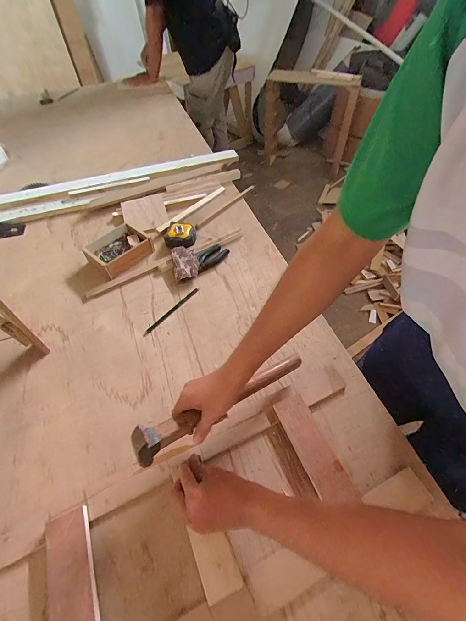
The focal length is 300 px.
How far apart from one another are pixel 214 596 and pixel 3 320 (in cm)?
56.6

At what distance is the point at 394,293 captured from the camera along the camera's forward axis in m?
1.57

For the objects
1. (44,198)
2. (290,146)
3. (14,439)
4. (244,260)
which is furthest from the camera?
(290,146)

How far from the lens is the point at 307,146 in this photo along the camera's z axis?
2549 mm

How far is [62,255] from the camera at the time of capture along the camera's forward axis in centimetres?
83.5

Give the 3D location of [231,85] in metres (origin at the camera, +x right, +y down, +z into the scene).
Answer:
(-0.008, -1.514, 2.036)

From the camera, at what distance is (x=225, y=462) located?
0.49m

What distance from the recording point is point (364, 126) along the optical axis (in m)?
2.24

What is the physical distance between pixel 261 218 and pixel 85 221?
140.9 cm

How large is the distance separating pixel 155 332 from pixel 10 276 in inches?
18.41

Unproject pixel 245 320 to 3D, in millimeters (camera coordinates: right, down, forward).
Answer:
(28, 23, 675)

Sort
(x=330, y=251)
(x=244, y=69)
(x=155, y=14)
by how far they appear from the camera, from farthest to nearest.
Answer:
(x=244, y=69) > (x=155, y=14) > (x=330, y=251)

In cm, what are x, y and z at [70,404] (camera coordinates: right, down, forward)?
(-30.7, 17.7, 57.0)

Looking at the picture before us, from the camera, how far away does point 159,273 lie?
0.76 meters

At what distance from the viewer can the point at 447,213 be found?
9.90 inches

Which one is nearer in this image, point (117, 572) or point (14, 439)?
point (117, 572)

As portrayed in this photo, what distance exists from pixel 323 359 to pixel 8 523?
1.916ft

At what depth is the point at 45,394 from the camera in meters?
0.58

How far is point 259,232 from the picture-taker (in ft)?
2.79

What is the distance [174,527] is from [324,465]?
0.24 m

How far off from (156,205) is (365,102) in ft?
6.87

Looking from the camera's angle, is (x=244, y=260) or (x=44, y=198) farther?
(x=44, y=198)

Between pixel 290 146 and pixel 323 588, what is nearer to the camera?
pixel 323 588
